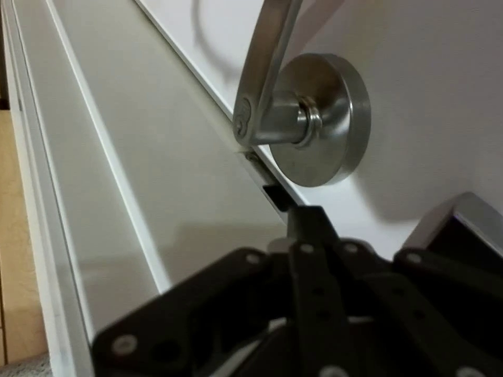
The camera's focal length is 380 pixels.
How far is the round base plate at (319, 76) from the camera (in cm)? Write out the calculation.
Real size ≈ 8.6 cm
Edge pixels: (316, 186), (327, 54)
Apparent size = √((327 − 316)² + (186 − 54)²) = 132 px
Depth = focal length × real size / apparent size = 380 × 8.6 / 132 = 24.8 cm
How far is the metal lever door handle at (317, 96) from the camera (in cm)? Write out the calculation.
Real size ≈ 7.9 cm
Edge pixels: (240, 78), (369, 109)
Apparent size = √((369 − 240)² + (109 − 78)²) = 133 px
Depth = focal length × real size / apparent size = 380 × 7.9 / 133 = 22.6 cm
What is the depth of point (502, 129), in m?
0.17
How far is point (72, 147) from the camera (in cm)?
28.3
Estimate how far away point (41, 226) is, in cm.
24.4
